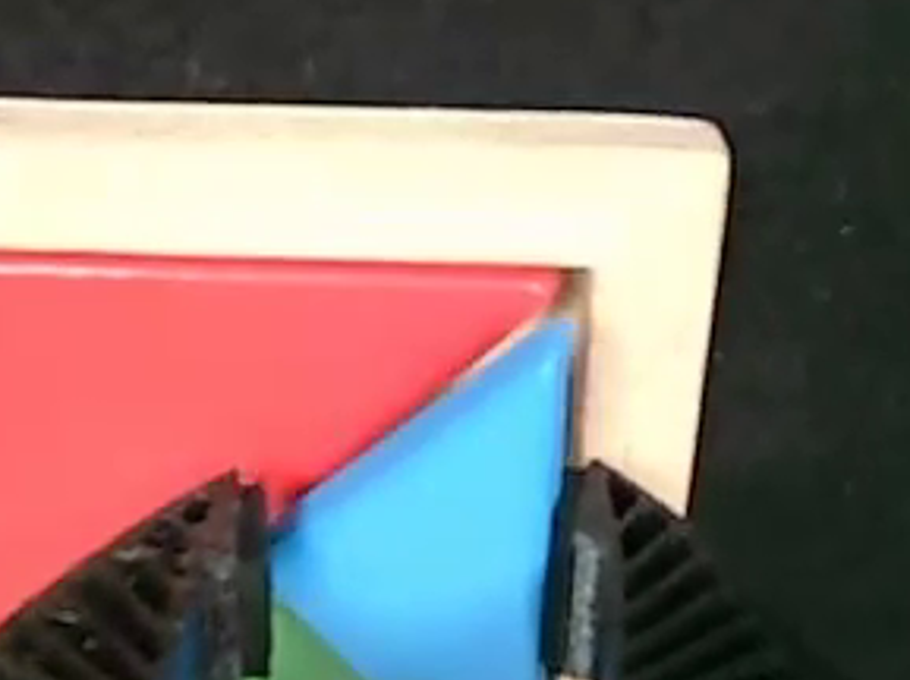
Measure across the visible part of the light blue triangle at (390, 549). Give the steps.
Physical size: about 2.3 cm
Edges: (279, 541), (546, 562)
Size in the image = sqrt((546 - 279)^2 + (562 - 541)^2) = 268 px
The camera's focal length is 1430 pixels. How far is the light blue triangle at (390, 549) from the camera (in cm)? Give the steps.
Distance = focal length * physical size / size in the image = 1430 * 2.3 / 268 = 12.3 cm
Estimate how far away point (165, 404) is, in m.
0.127
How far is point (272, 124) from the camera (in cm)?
11.9
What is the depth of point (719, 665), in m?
0.104
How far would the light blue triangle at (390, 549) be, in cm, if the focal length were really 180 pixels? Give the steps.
Distance = focal length * physical size / size in the image = 180 * 2.3 / 268 = 1.5 cm
